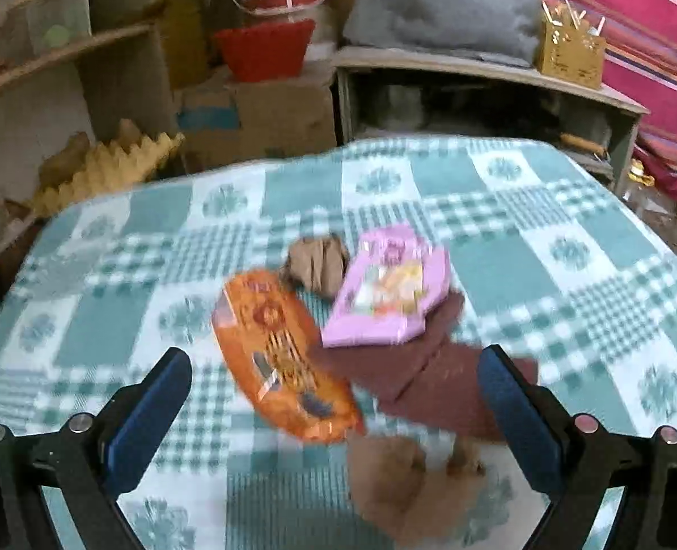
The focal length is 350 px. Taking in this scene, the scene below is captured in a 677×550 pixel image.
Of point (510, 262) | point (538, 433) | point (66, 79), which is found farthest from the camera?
point (66, 79)

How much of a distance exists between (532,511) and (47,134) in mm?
937

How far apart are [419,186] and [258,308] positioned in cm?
21.7

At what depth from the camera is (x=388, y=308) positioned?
19.0cm

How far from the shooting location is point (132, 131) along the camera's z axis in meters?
0.599

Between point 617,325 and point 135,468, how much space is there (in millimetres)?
293

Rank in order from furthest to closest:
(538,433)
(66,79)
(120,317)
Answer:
1. (66,79)
2. (120,317)
3. (538,433)

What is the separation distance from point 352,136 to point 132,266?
0.625m

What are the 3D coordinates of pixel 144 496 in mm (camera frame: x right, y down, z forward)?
(-104, 123, 140)

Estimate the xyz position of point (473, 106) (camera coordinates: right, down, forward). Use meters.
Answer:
(0.397, -0.482, 0.882)

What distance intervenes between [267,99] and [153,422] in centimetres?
65.3

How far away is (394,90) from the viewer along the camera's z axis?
29.30 inches

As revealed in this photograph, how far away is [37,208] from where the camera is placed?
18.73 inches

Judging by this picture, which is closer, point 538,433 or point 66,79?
point 538,433

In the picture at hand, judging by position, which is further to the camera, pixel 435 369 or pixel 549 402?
pixel 435 369

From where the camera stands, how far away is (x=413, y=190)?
34.5 cm

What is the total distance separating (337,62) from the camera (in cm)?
63.6

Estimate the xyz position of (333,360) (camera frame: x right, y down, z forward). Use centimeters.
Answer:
(-0.3, 4.6, 18.5)

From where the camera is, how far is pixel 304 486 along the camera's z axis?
0.498 ft

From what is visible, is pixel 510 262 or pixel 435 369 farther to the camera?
pixel 510 262

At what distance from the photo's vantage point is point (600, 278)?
238 mm

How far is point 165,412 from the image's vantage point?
0.283 feet

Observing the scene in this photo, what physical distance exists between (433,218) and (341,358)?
0.181 meters
